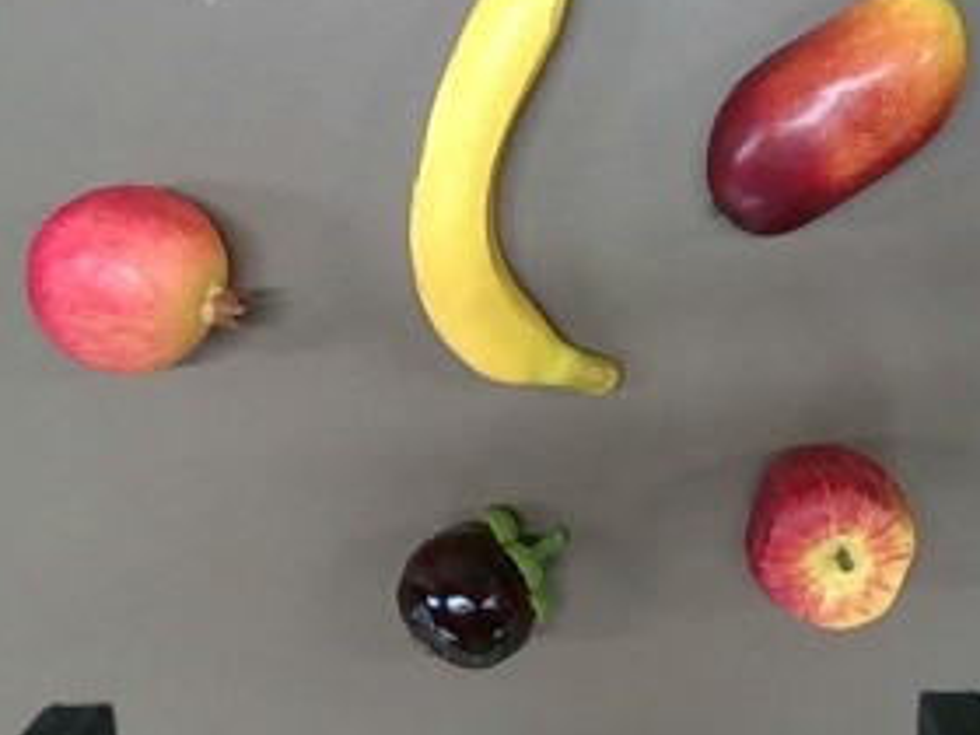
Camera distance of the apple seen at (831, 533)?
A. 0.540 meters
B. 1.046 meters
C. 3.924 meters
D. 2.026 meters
A
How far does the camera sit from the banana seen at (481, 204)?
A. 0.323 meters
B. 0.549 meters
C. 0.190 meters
B
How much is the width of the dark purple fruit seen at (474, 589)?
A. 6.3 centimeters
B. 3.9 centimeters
A
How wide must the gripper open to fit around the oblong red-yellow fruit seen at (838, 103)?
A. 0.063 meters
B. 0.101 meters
A
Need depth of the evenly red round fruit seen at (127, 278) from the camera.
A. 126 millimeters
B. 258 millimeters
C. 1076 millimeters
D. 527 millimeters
D
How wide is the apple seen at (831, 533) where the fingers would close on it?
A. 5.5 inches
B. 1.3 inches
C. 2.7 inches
C
